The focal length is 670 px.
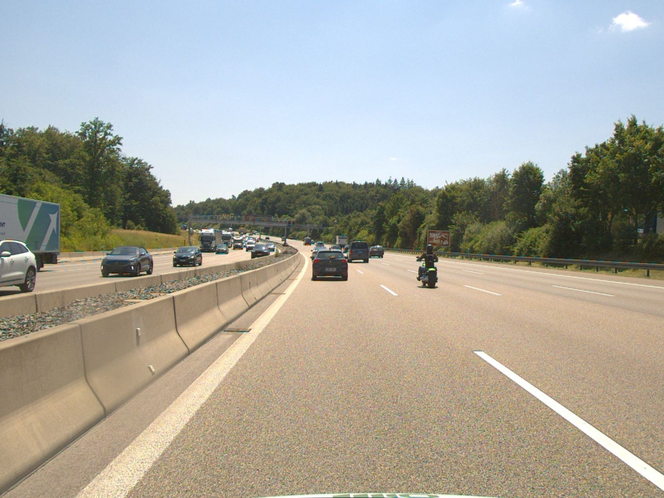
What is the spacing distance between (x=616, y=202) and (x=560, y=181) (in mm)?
14943

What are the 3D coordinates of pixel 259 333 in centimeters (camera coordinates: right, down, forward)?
(-129, 143, 1202)

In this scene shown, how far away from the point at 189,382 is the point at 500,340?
219 inches

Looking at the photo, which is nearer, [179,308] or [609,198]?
[179,308]

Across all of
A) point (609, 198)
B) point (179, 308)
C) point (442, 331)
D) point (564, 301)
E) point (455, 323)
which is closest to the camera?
point (179, 308)

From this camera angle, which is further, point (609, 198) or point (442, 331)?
point (609, 198)

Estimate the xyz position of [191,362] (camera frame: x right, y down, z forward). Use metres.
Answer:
(-1.84, 1.43, 8.86)

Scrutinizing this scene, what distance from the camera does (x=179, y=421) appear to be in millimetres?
5929

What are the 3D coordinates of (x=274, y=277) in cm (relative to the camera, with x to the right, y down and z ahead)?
(-221, 106, 2620)

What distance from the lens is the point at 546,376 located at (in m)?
8.00

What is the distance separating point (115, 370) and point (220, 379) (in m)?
1.48

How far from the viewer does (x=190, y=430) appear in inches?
220

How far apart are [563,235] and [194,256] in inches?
1403

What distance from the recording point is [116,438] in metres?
5.38

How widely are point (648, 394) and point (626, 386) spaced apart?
0.36m

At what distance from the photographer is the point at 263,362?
8875mm

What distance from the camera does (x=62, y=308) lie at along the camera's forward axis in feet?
32.9

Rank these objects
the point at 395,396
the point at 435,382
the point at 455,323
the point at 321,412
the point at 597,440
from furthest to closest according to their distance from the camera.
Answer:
the point at 455,323 > the point at 435,382 > the point at 395,396 > the point at 321,412 > the point at 597,440

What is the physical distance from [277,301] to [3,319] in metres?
10.9

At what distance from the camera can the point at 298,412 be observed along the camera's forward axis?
6.33 meters

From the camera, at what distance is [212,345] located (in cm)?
1041

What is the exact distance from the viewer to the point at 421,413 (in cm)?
616

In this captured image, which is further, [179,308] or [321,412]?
[179,308]
